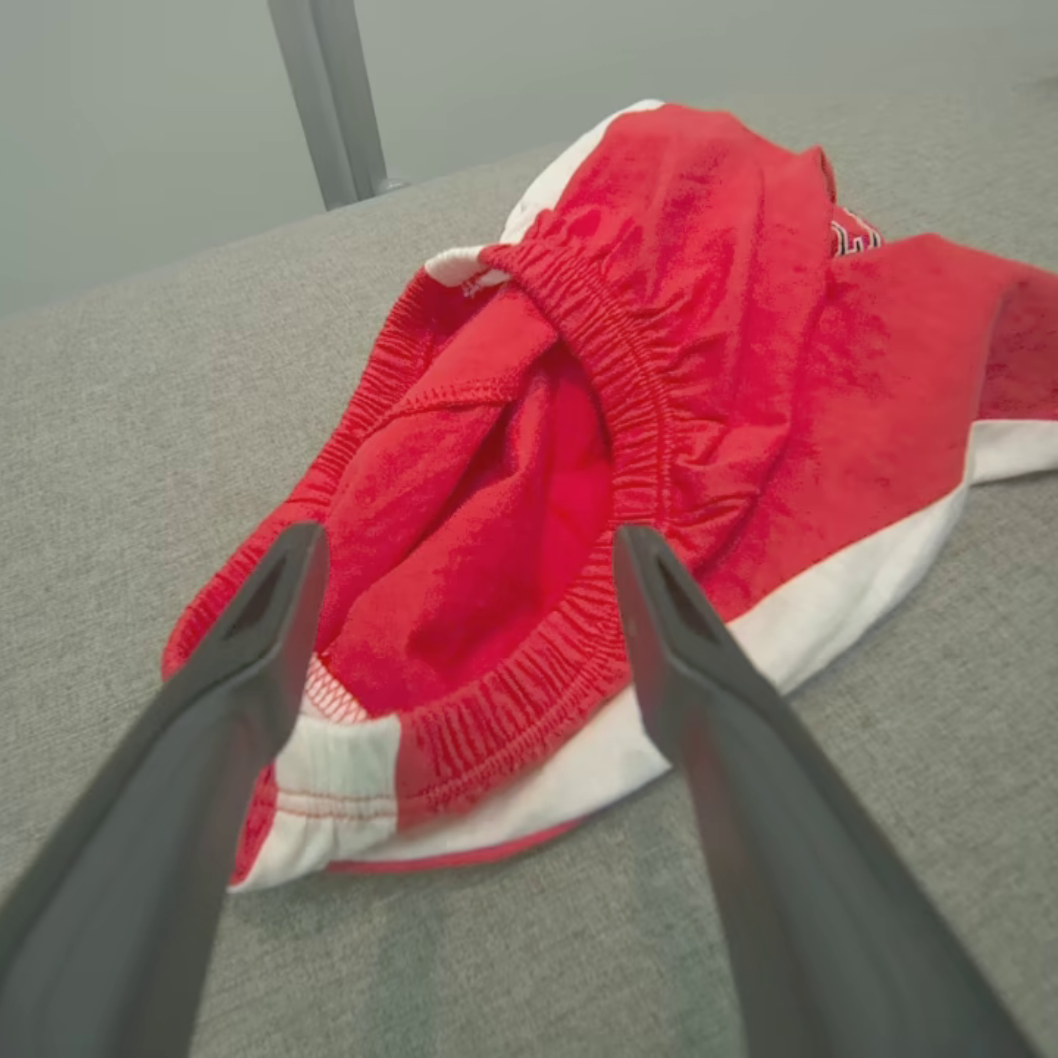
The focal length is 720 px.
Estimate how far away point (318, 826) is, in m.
0.130
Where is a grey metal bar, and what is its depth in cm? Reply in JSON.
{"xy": [312, 53], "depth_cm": 59.6}
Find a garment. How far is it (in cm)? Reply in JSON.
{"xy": [711, 369], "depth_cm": 18.4}
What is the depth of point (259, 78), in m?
0.590
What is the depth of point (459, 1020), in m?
0.137
